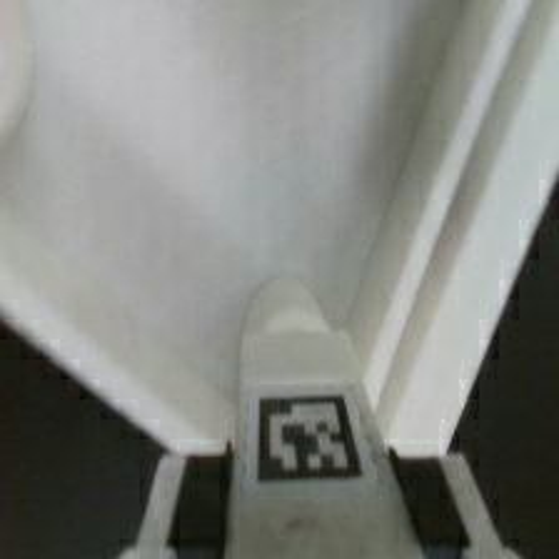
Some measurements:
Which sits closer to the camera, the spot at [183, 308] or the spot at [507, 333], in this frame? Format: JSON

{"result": "spot at [183, 308]"}

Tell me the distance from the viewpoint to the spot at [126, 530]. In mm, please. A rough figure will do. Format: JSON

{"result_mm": 151}

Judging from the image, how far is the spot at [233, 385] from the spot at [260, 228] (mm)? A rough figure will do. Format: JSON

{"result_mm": 36}

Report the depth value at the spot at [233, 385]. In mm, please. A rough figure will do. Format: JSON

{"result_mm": 150}

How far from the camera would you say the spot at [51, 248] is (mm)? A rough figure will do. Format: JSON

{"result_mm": 135}

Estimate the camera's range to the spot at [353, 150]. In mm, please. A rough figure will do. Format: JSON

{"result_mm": 147}

